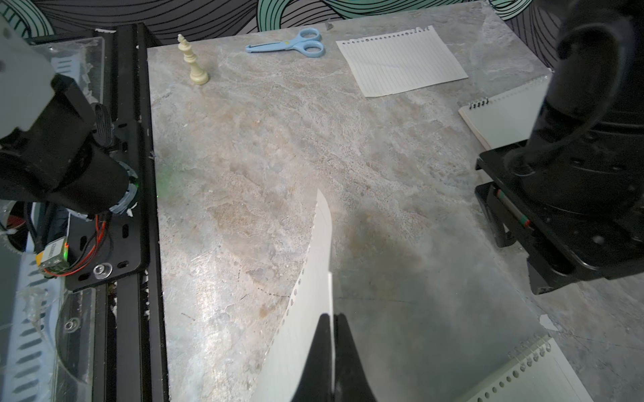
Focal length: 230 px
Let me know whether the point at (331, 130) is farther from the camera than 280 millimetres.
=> yes
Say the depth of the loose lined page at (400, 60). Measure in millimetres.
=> 430 millimetres
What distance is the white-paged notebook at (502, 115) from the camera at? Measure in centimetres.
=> 39.9 centimetres
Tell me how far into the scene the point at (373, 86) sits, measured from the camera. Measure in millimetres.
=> 395 millimetres
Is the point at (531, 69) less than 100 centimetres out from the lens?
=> yes
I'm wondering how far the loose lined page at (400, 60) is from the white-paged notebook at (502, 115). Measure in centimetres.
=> 20.4 centimetres
